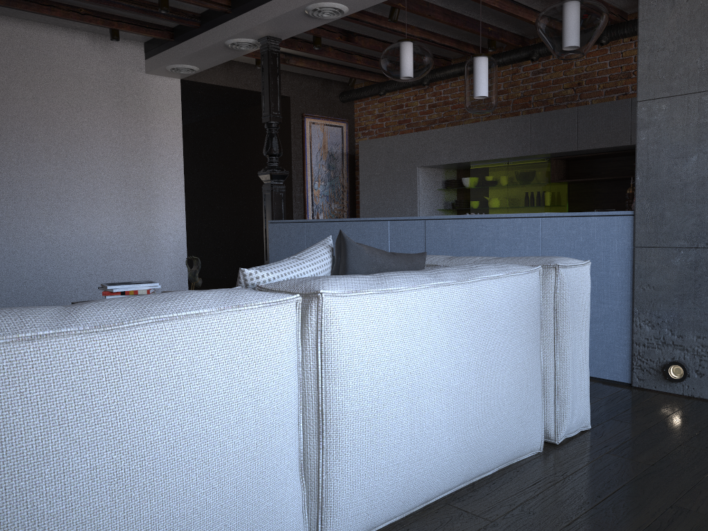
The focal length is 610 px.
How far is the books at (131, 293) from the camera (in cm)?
329.7
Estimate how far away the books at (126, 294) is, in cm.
332.1
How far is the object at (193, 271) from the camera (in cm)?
365.9
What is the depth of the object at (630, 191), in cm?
316.3
